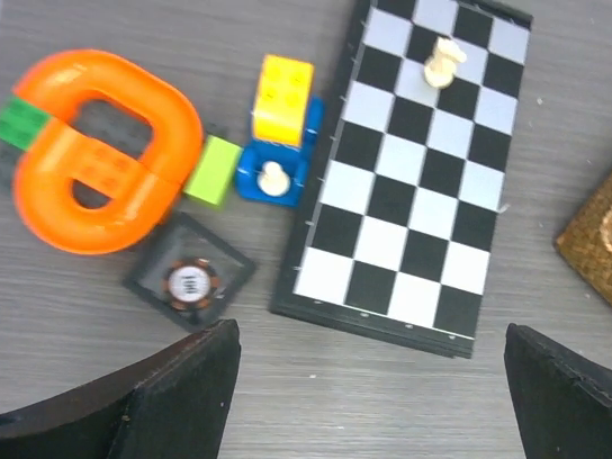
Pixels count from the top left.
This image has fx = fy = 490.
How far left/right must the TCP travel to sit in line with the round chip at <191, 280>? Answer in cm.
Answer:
Looks like 13.9 cm to the left.
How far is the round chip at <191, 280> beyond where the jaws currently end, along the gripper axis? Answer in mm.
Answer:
The round chip at <191, 280>: 151 mm.
